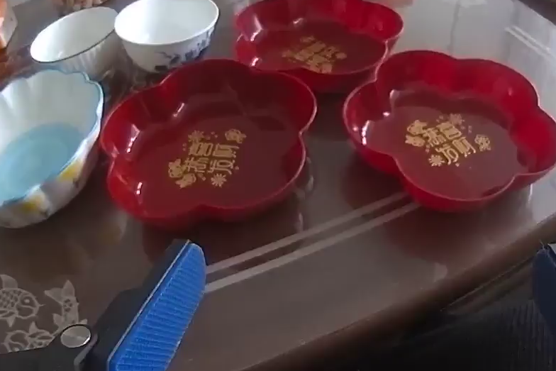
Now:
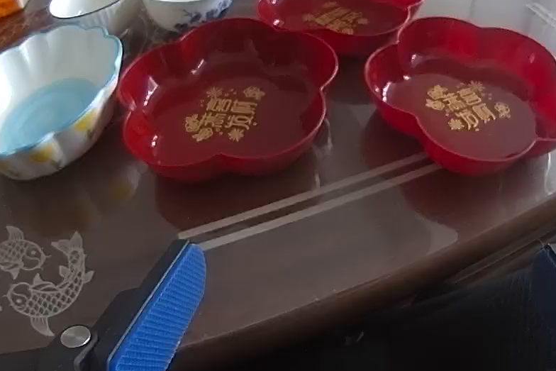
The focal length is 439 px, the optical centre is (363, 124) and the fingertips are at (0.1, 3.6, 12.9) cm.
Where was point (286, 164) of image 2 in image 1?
[269, 208]
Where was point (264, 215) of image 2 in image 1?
[249, 260]
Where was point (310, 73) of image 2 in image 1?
[289, 115]
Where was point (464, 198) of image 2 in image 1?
[448, 233]
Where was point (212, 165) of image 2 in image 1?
[195, 214]
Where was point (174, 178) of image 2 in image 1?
[160, 226]
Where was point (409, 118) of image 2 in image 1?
[388, 160]
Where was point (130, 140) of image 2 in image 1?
[114, 189]
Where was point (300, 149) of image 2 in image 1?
[282, 195]
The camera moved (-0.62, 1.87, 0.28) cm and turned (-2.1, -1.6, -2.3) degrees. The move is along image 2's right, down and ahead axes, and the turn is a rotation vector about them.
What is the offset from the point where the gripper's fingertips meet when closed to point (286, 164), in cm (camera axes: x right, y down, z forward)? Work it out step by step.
In image 1: (269, 208)
Lens distortion: too large to triangulate
Estimated depth ≈ 29.6 cm
Right of the camera = (x - centre x) * depth / focal length = (286 - 363) * 29.6 / 439 = -5.2 cm
Down from the camera = (y - centre y) * depth / focal length = (164 - 124) * 29.6 / 439 = 2.7 cm
Offset = (right, down, depth) - fingertips = (-5.2, 2.7, 29.6) - (0.1, 3.6, 12.9) = (-5.3, -0.9, 16.7) cm
Would the fingertips close on that exact spot? no
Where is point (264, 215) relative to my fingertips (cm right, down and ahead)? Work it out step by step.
In image 1: (249, 260)
Lens distortion: too large to triangulate
Estimated depth ≈ 28.8 cm
Right of the camera ≈ -6.7 cm
Down from the camera ≈ 6.1 cm
Offset = (right, down, depth) - fingertips = (-6.7, 6.1, 28.8) - (0.1, 3.6, 12.9) = (-6.8, 2.5, 15.9) cm
Would the fingertips close on that exact spot? no
